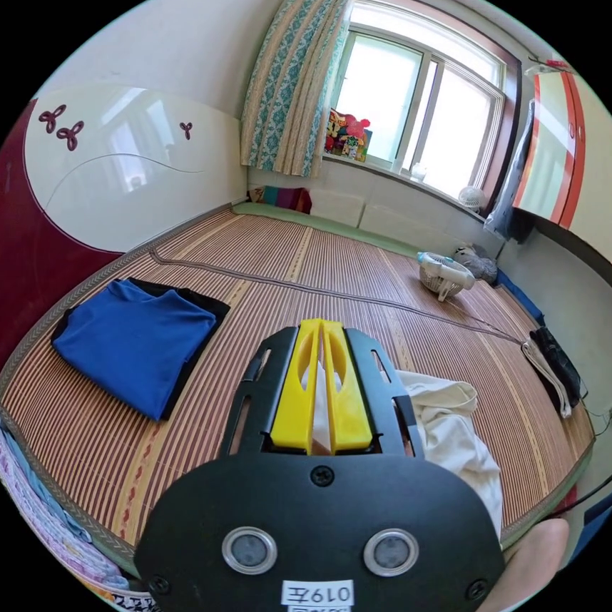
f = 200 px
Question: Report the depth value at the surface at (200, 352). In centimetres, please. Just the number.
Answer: 43

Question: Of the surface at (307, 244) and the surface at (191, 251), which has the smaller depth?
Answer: surface at (191, 251)

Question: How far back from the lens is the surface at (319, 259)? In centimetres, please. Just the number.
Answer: 97

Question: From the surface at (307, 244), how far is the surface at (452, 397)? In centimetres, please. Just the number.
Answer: 100

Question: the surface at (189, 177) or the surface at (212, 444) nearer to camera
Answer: surface at (212, 444)

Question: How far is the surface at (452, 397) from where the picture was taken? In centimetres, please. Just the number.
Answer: 36

